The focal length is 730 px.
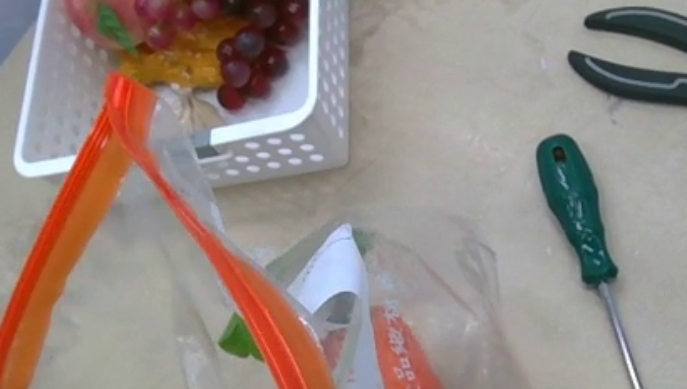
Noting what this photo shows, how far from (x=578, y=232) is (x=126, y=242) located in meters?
0.309

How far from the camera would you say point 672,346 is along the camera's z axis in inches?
14.50

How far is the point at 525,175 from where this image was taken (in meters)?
0.434

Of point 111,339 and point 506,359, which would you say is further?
point 111,339

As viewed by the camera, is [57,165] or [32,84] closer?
[57,165]

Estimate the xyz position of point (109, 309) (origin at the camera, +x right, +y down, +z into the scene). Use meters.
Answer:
(-0.163, 0.080, 0.498)

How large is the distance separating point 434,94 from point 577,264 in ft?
0.478

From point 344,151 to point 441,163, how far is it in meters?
0.062

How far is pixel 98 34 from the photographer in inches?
20.34

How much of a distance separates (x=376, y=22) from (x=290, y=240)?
166 millimetres

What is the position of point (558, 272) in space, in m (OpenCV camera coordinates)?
(0.119, 0.044, 0.404)

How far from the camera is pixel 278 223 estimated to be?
1.568ft

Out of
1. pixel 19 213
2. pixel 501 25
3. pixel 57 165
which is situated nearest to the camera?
pixel 57 165

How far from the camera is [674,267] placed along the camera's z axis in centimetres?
38.4

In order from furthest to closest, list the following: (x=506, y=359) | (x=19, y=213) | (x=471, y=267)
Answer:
(x=19, y=213)
(x=471, y=267)
(x=506, y=359)

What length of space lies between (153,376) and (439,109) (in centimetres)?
25.3

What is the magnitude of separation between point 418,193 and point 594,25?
14.7 centimetres

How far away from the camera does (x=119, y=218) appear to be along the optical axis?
527 mm

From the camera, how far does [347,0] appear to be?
52.0 cm

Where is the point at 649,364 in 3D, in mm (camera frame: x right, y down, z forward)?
(157, 87, 368)

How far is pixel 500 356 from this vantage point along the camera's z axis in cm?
38.4

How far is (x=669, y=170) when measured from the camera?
40.6cm

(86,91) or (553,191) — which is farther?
(86,91)
